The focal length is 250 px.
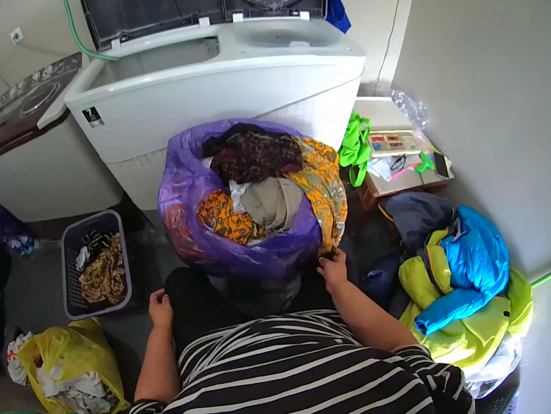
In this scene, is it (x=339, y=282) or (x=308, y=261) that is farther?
(x=308, y=261)

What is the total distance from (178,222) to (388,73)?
1526mm

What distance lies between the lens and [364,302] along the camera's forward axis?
47.7cm

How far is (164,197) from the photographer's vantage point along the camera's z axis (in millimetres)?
647

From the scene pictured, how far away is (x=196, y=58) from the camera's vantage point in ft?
3.296

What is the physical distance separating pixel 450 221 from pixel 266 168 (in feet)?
3.009

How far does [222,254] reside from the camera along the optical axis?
0.560 m

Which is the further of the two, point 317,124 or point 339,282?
point 317,124

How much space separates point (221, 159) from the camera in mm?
600

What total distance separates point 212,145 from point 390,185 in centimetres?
73.6

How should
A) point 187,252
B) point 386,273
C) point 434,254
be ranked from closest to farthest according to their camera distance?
point 187,252
point 434,254
point 386,273

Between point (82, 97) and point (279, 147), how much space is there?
60.7 centimetres

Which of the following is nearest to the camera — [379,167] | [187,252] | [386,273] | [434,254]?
[187,252]

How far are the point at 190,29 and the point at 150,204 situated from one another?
2.582 ft

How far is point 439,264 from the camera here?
69.4cm

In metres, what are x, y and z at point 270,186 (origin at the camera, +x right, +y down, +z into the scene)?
(-0.011, -0.050, 0.594)

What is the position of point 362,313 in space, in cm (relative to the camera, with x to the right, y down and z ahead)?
(18.9, 22.2, 46.3)

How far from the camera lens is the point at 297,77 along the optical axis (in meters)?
0.649

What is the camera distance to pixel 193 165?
57.0 cm

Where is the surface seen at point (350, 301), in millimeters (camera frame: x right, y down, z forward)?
(170, 206, 501)

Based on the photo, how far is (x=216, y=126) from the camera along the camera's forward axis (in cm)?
64.7

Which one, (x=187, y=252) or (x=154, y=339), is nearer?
(x=154, y=339)

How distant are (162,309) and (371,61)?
1552 mm
